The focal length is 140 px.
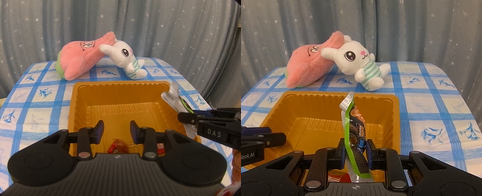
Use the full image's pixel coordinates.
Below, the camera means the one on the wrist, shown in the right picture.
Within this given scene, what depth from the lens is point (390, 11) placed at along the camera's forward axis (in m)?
0.501

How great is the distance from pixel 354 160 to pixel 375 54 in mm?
563

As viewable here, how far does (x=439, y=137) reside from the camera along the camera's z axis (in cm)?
27.4

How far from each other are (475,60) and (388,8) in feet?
1.614

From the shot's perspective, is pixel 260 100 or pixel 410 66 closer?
pixel 260 100

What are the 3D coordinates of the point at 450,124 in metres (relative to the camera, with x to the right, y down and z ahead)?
(0.213, 0.060, 0.298)

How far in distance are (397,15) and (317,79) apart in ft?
1.284

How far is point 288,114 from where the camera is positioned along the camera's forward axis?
0.317 m

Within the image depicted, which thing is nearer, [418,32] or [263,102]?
[263,102]

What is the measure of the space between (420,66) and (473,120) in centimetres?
31.5

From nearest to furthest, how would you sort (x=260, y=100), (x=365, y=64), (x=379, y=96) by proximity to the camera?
(x=379, y=96), (x=365, y=64), (x=260, y=100)

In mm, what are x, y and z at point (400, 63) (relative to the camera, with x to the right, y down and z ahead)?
(160, -141, 571)

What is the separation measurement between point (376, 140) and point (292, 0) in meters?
0.654

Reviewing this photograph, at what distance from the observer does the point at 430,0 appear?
0.462m

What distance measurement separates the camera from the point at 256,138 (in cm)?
12.4

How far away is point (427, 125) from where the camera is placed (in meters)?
0.305

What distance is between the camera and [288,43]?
62.3 centimetres

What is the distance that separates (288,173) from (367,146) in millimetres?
71

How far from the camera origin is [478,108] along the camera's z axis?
0.776m

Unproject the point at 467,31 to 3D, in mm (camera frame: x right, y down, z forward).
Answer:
(482, -312, 477)

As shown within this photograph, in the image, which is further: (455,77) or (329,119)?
(455,77)

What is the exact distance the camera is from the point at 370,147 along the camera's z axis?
4.21 inches

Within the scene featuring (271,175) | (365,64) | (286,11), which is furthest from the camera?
(286,11)
